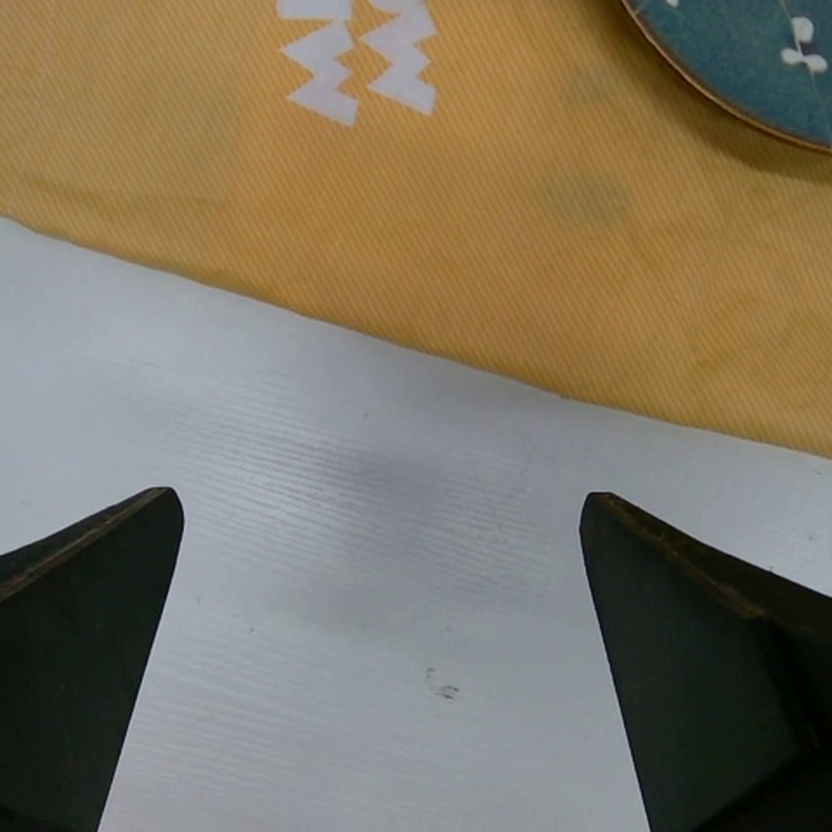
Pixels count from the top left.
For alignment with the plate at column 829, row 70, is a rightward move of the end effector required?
Yes
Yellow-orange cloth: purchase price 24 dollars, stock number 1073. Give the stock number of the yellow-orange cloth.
Stock number 1073
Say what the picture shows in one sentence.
It shows an open dark gripper above a white surface, with a yellow-orange cloth and part of a round blue patterned item at the top.
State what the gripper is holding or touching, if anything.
The gripper isn't holding anything.
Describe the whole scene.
Two dark gripper fingers reach in from the lower left and right over a white surface with faint grain and a few small dark marks. A yellow-orange cloth with white zigzag shapes covers the upper part of the view. At the top right is part of a round blue item with a brown rim and a white leaf-like pattern.
